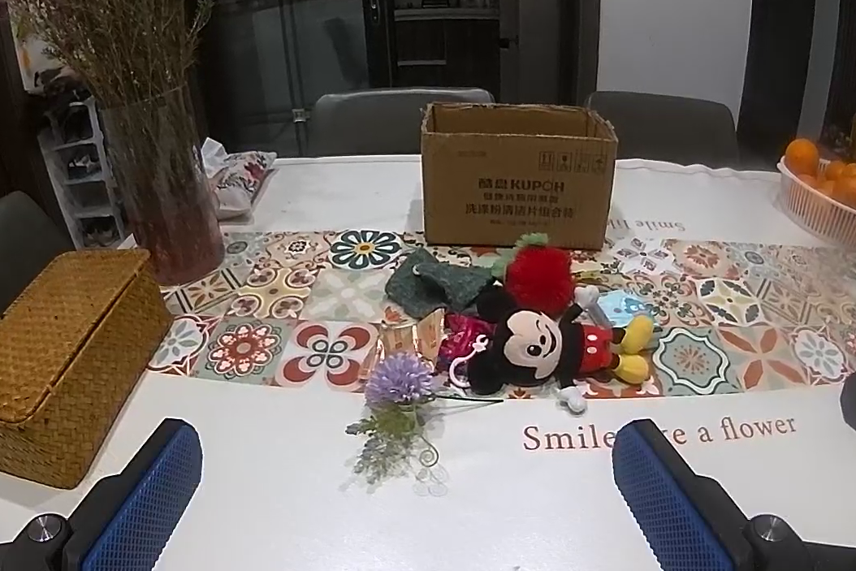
Input: Which one is more in the foreground, the woven wicker box seen at (40, 391) or the red fluffy plush seen at (541, 281)?
Output: The woven wicker box.
Input: Which one is more in the foreground, the Mickey Mouse plush seen at (532, 347) or the cardboard box seen at (504, 170)?
Output: The Mickey Mouse plush.
Input: Estimate the purple artificial flower's real width, not how big it looks in the image. (in m)
Output: 0.051 m.
Input: How far does the camera sit from the purple artificial flower in m?
Output: 0.382 m.
